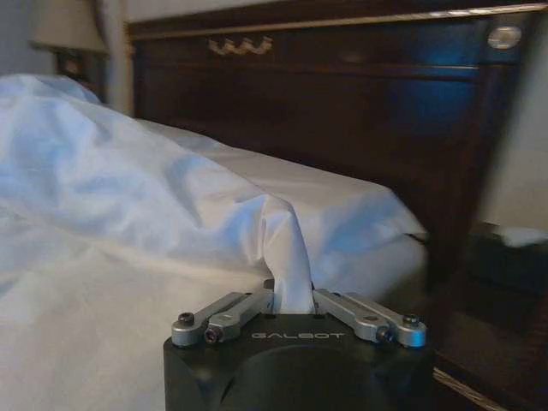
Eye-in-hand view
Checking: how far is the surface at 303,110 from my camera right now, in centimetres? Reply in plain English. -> Estimated at 112.3 cm.
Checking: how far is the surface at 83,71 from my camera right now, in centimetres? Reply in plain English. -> Estimated at 214.2 cm.
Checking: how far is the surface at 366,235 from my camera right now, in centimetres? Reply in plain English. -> Estimated at 73.1 cm.
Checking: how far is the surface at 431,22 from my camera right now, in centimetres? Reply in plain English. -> Estimated at 80.6 cm.
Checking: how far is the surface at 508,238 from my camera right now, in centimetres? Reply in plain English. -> Estimated at 59.3 cm.
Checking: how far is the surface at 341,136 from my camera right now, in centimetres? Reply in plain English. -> Estimated at 103.9 cm.
